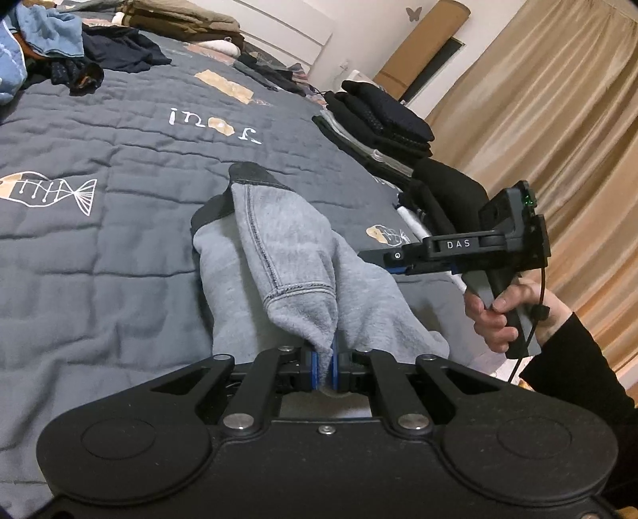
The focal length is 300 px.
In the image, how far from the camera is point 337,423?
2.44 inches

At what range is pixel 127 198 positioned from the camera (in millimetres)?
249

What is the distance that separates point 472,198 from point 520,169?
1.029m

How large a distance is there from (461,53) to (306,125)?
1628mm

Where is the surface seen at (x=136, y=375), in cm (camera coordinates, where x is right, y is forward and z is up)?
(-12.3, 15.5, -7.2)

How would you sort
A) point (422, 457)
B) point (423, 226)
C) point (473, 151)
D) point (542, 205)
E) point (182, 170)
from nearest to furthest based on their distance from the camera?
1. point (422, 457)
2. point (182, 170)
3. point (423, 226)
4. point (542, 205)
5. point (473, 151)

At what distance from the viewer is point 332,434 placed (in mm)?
59

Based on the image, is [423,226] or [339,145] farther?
[339,145]

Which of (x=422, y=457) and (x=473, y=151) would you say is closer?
(x=422, y=457)

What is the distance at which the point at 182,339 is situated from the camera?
0.643 feet

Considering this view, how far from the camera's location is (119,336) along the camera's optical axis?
0.533 ft

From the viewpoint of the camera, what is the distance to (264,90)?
0.957m

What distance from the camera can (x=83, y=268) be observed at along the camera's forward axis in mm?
172

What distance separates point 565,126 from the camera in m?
1.095

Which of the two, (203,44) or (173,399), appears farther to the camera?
(203,44)

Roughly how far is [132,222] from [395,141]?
0.761 metres

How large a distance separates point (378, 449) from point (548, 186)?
1678 mm

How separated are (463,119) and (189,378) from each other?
196.2 cm

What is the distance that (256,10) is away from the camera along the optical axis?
122.2 centimetres

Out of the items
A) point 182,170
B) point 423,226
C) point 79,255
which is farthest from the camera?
point 423,226

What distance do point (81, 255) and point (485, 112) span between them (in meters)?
1.929

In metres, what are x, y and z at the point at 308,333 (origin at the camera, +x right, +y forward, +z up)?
(-0.009, 0.137, -0.032)

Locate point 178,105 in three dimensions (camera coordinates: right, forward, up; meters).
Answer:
(-0.283, 0.459, 0.300)
